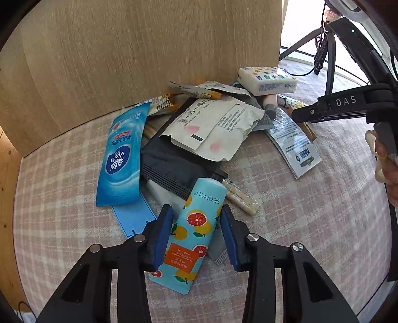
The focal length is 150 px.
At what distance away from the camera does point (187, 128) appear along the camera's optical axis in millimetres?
127

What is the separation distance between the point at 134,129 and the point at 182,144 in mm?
60

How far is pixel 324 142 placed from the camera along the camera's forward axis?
16.1cm

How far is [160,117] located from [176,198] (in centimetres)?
10.7

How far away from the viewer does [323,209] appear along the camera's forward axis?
12.4cm

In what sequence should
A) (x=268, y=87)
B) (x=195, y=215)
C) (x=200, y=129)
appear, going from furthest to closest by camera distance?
(x=268, y=87) > (x=200, y=129) > (x=195, y=215)

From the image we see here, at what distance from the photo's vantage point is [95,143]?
16.8 centimetres

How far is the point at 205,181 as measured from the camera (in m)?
0.11

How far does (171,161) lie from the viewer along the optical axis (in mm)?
132

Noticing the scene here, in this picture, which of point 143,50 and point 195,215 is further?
point 143,50

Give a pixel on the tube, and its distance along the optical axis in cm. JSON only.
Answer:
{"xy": [193, 234], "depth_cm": 10.1}

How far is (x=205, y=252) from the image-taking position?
0.10 meters

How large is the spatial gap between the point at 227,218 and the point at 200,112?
96 millimetres

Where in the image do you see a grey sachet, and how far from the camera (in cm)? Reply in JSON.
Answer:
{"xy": [216, 248], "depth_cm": 11.3}

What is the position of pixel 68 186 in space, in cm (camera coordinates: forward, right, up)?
(14.3, -16.2, -2.3)

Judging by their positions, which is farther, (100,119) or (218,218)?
(100,119)

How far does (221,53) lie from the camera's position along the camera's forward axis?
0.514 ft

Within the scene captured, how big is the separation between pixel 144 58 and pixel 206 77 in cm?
8.8

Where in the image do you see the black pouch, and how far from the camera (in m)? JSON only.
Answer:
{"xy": [174, 164], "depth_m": 0.131}

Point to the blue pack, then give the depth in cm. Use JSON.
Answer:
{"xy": [119, 159], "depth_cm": 13.8}

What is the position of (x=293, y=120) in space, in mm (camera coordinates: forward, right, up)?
(158, 123, 62)
